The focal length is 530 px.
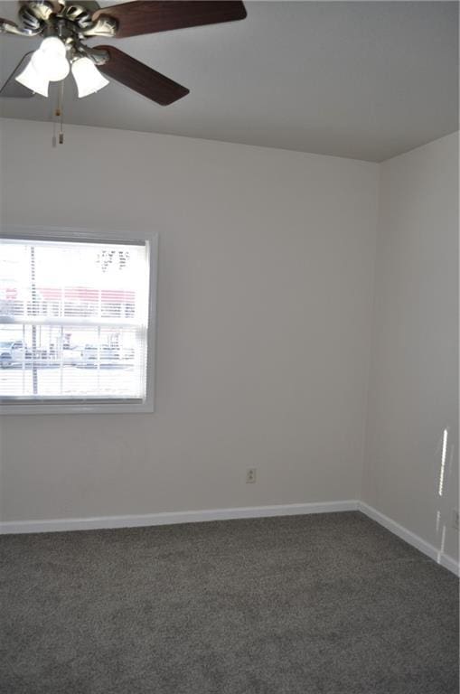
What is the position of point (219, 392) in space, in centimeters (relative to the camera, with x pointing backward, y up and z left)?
(-375, -33, 8)

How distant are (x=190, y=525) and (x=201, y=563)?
22.6 inches

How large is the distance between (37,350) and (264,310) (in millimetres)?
1573

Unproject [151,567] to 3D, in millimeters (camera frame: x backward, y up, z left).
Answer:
(-3066, -1290, 459)

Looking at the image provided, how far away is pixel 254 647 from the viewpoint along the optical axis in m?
2.38

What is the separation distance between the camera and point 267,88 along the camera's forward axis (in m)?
2.64

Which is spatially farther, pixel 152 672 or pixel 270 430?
pixel 270 430

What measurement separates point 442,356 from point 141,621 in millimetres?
2244

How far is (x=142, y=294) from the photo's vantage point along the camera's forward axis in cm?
356

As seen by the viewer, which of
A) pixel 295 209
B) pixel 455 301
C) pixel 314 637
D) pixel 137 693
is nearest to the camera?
pixel 137 693

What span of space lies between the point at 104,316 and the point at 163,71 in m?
1.57

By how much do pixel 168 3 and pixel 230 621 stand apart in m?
2.57

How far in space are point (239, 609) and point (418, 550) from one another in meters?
1.37

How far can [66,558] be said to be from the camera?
3150 mm

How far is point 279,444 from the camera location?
3904 millimetres

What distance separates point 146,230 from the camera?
3.55 m

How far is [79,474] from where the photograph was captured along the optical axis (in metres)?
3.54

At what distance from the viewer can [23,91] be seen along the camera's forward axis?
2146mm

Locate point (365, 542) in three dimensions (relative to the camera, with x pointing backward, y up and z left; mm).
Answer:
(-3494, -1302, -902)

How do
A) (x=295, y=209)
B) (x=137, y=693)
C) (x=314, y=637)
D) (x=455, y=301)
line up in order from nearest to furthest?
1. (x=137, y=693)
2. (x=314, y=637)
3. (x=455, y=301)
4. (x=295, y=209)

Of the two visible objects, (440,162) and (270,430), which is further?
(270,430)

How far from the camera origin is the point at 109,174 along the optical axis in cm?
346

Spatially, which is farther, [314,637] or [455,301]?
[455,301]
